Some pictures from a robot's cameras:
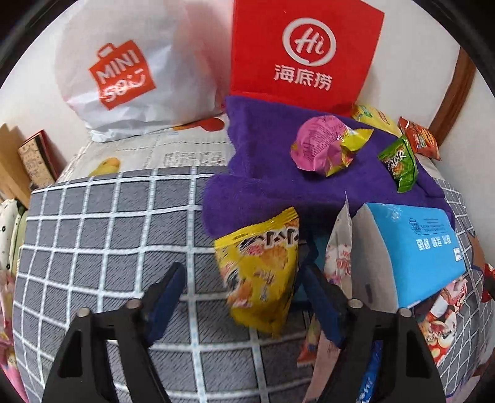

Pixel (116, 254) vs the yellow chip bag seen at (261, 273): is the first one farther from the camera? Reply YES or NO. YES
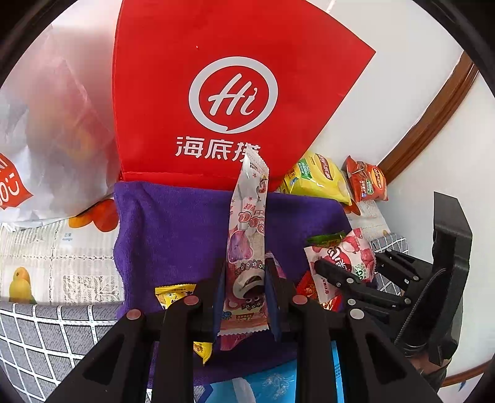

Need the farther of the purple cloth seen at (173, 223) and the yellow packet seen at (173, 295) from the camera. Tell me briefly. the purple cloth
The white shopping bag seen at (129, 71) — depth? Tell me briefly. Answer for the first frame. Approximately 6.4 inches.
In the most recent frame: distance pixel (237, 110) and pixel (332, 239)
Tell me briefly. The distance is about 7.6 inches.
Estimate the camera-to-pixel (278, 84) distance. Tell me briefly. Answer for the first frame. About 9.6 inches from the camera.
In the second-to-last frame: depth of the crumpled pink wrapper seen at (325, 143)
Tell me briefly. Somewhere near 6.2 inches.
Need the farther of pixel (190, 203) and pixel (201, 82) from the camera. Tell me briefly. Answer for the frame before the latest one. The more distant is pixel (201, 82).
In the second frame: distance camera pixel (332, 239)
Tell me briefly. It's 9.1 inches away.
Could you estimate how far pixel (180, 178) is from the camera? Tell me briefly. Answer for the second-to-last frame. I'd estimate 7.3 inches.
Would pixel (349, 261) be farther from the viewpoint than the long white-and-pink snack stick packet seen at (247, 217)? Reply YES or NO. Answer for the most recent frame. YES
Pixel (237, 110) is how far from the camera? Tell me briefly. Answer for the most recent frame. 6.5 inches or so.
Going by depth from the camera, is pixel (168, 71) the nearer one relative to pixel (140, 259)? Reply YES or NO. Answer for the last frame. YES
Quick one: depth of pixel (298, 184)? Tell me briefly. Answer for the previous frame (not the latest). It's 7.8 inches away.
